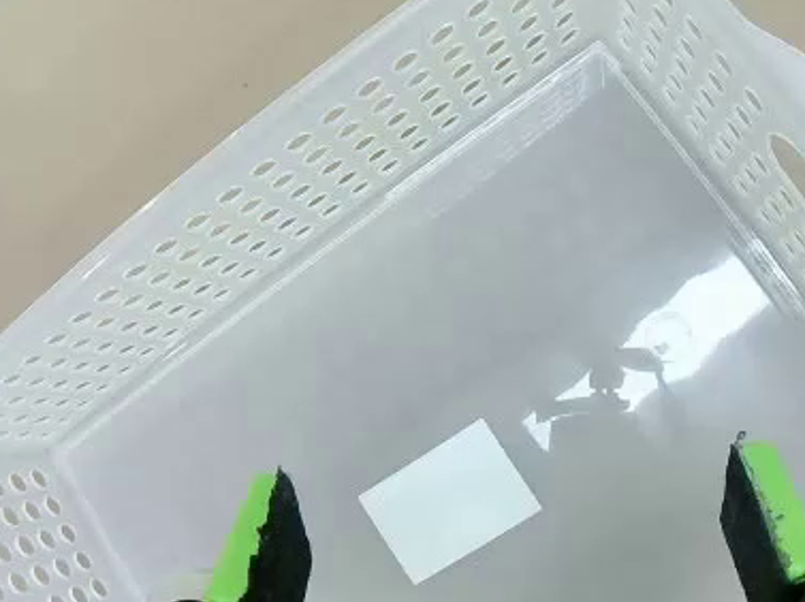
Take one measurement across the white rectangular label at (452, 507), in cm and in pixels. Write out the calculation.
Physical span ≈ 3.6 cm
Opposite edges: (420, 458), (479, 550)
Apparent span = √((479 − 420)² + (550 − 458)²) = 109 px
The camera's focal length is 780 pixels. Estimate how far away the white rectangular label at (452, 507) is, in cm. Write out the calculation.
Depth = focal length × physical span ÷ apparent span = 780 × 3.6 ÷ 109 = 25.8 cm
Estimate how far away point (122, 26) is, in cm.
28.1
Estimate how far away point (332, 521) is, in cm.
24.3
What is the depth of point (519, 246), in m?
0.25
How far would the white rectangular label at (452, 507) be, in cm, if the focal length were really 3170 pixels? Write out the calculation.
Depth = focal length × physical span ÷ apparent span = 3170 × 3.6 ÷ 109 = 104.7 cm
